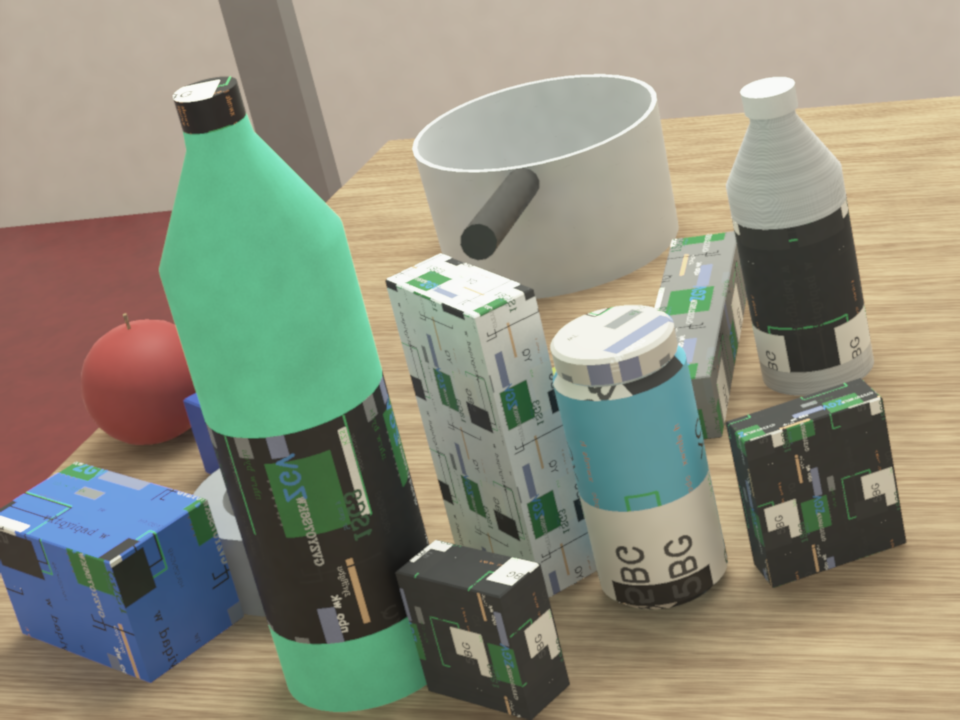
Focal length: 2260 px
**Question:** Estimate the distance from the camera to the box at 492,415. No need to be exact. Spell it out.
**Answer:** One hundred twelve centimetres

**Question:** If I'm looking through this camera, how far away is the spot at 216,95? No need to be exact. Spell it out.
**Answer:** One hundred centimetres

**Question:** Find the distance between the bottle at 796,248 and the camera. No need to be exact. Spell it out.
**Answer:** One hundred twenty-six centimetres

**Question:** closer one? the spot at 531,153 / the spot at 335,453
**Answer:** The spot at 335,453

